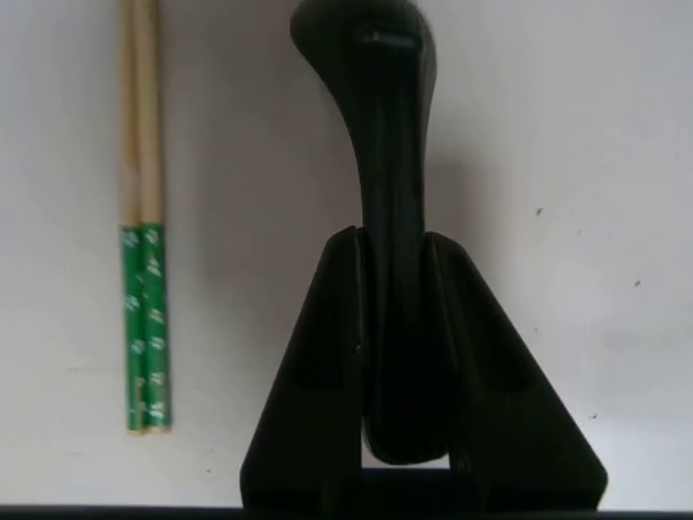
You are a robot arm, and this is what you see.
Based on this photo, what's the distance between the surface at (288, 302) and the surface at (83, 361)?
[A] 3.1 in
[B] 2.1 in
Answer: A
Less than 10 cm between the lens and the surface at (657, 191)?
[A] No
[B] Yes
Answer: A
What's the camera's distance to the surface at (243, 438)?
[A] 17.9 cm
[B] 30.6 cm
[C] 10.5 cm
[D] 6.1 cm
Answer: A
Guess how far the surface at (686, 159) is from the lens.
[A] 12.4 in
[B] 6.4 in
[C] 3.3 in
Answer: B
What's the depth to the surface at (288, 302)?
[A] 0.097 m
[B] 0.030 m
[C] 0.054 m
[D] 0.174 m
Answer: D
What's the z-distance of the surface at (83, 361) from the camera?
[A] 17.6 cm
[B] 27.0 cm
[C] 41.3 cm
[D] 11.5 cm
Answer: A
